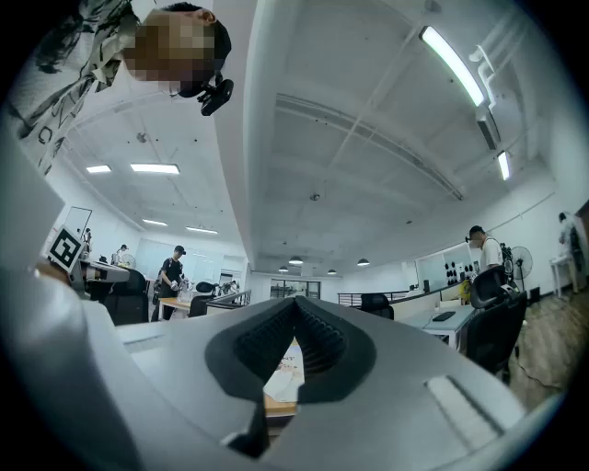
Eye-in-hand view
A string stretched from the spot at (311, 289) to the spot at (369, 203) would measure 5.0 m.
Measured from the camera, the farther of the spot at (278, 238) and the spot at (307, 203) is the spot at (278, 238).
The estimated depth of the spot at (219, 201) from the camera is 4.2 m.
The spot at (311, 289) is farther from the camera than the spot at (369, 203) by 3.0 m.
Going straight from the spot at (278, 238) to the spot at (278, 263) covers 1.5 m.
The direct distance between the spot at (307, 203) and the spot at (364, 209) works out to 1.8 m.
